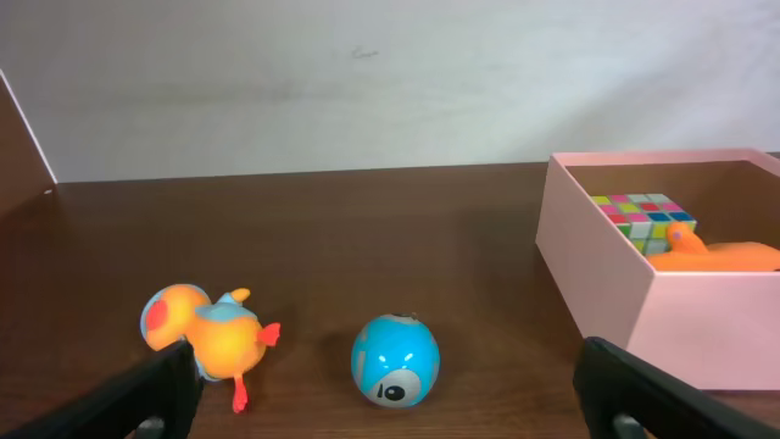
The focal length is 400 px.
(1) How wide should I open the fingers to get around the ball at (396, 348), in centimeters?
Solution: 5.6 centimeters
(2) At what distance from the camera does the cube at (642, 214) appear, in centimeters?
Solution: 35.8 centimeters
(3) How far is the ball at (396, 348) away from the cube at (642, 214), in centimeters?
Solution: 26.7 centimeters
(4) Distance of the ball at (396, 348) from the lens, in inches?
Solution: 9.6 inches
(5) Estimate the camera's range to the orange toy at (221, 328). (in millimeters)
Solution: 273 millimeters
